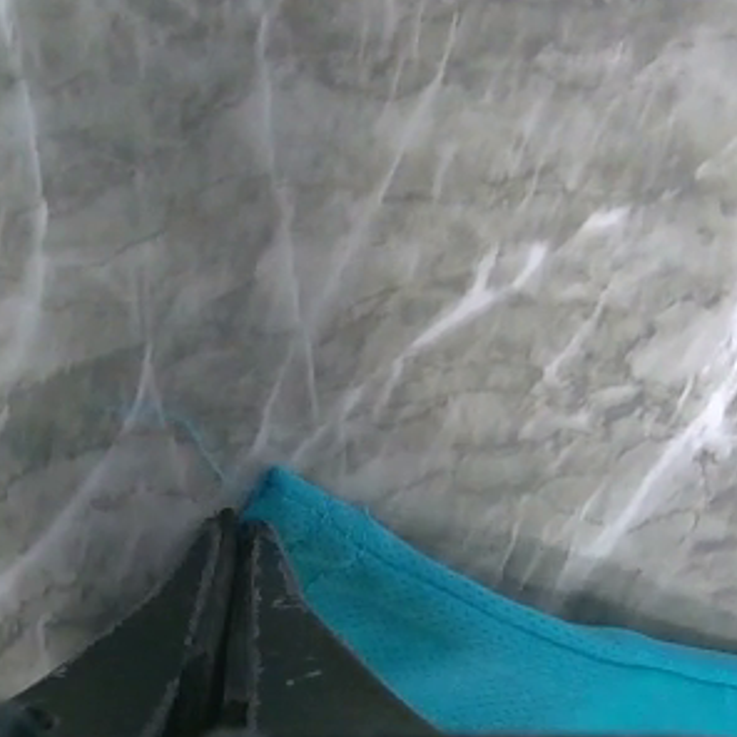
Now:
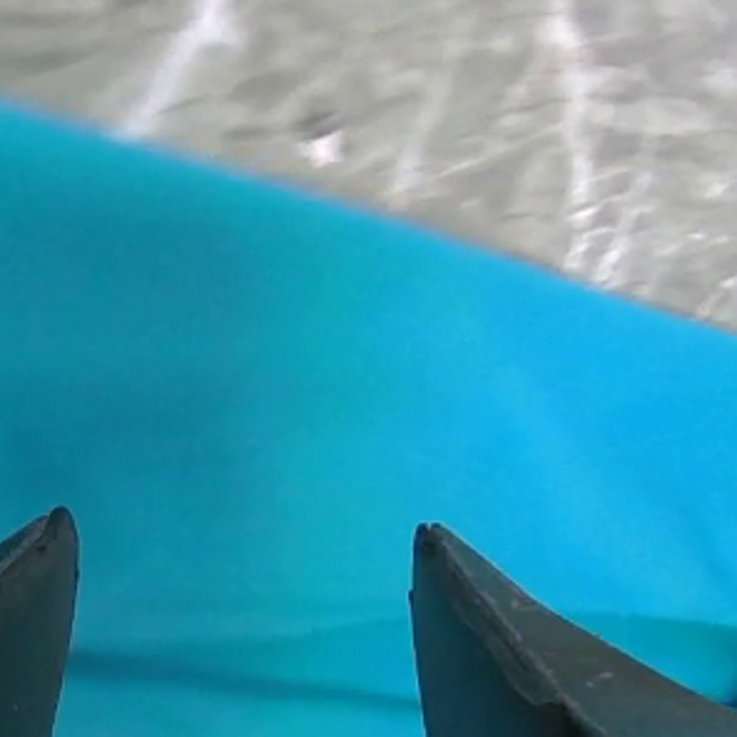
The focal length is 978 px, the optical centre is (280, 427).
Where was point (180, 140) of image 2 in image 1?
[643, 560]
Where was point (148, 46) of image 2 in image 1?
[630, 459]
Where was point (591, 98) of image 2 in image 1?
out of view
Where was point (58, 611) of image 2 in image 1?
on the gripper
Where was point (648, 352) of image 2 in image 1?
out of view
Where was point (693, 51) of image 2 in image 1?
out of view
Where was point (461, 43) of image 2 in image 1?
out of view
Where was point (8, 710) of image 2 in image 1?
on the gripper
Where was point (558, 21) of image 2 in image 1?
out of view
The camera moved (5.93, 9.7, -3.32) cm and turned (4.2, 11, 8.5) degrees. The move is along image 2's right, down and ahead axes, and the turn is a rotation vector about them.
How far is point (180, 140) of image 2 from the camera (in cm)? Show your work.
In image 1: (643, 560)
Lens distortion: small
Corrected for the turn = (643, 560) rotated by (-4.2, -11, -8.5) degrees = (464, 585)
Shift in y = 585 - 140 = 445 px
Pixels from centre = 585 - 427 = 158 px
Depth = (focal length * move down - pixels from centre * move ahead) / shift = (978 * 9.7 - 158 * (-3.32)) / 445 = (9486.6 - (-524.56)) / 445 = 10011.16 / 445 = 22.5 cm
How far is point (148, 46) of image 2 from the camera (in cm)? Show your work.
In image 1: (630, 459)
Lens distortion: small
Corrected for the turn = (630, 459) rotated by (-4.2, -11, -8.5) degrees = (437, 491)
Shift in y = 491 - 46 = 445 px
Pixels from centre = 491 - 427 = 64 px
Depth = (focal length * move down - pixels from centre * move ahead) / shift = (978 * 9.7 - 64 * (-3.32)) / 445 = (9486.6 - (-212.48)) / 445 = 9699.08 / 445 = 21.8 cm
